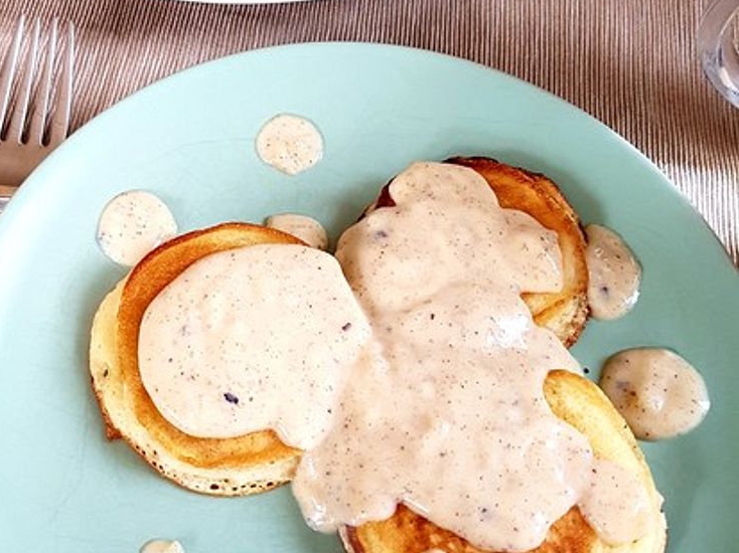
d(the sauce pool on plate at pixel (655, 392), the pancake at pixel (135, 400))	16cm
the pancake at pixel (135, 400) grip opening	8cm
the sauce pool on plate at pixel (655, 392) span across	3cm
which nearer the sauce pool on plate at pixel (655, 392) or the fork tine at pixel (4, 85)	The sauce pool on plate
the pancake at pixel (135, 400) camera depth	50cm
